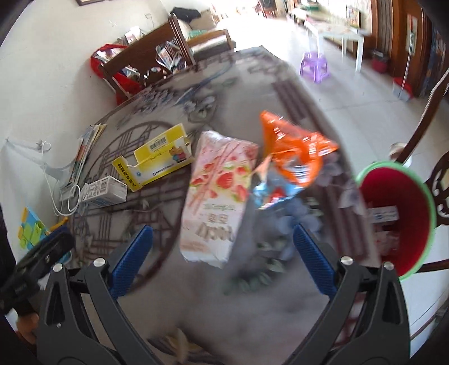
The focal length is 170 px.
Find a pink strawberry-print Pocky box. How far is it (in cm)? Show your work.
Position in the image: (225, 161)
Edge pixels: (187, 192), (245, 206)
Size in pixels = sqrt((245 - 187)**2 + (206 - 192)**2) = 60 px
True size ~ 6.8 cm
Depth = focal length * true size / size in pixels = 170 * 6.8 / 60 = 19.3 cm
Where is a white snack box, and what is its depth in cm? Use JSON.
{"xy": [106, 191], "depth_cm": 26.1}
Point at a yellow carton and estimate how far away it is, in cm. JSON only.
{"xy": [167, 152], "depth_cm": 26.9}
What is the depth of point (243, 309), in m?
0.157
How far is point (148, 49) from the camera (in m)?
0.536
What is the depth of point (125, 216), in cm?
28.5
